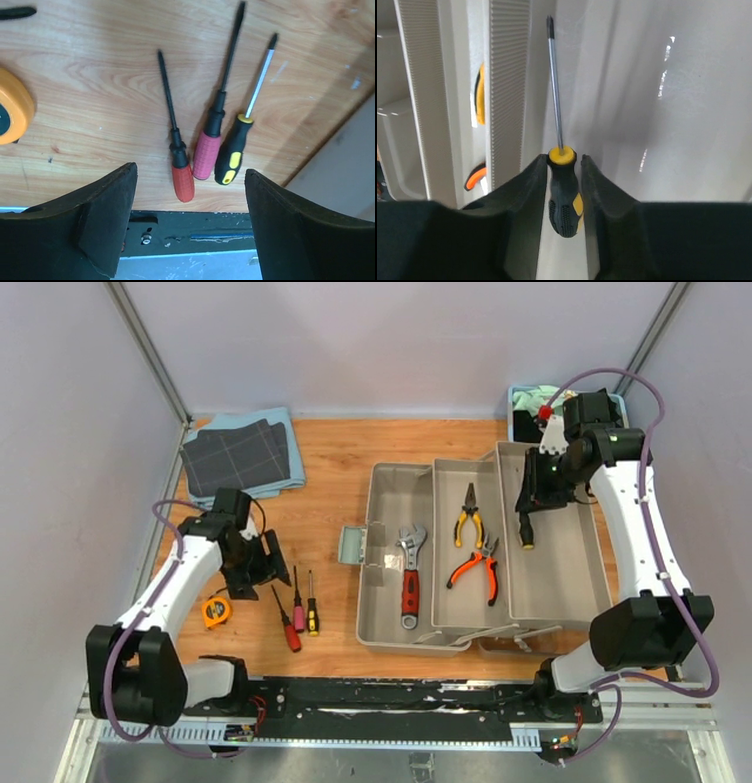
### Hey, is the black-and-yellow screwdriver at 562,193 within 0.03 metres of your fingertips right now?
(A) Yes
(B) No
(A) Yes

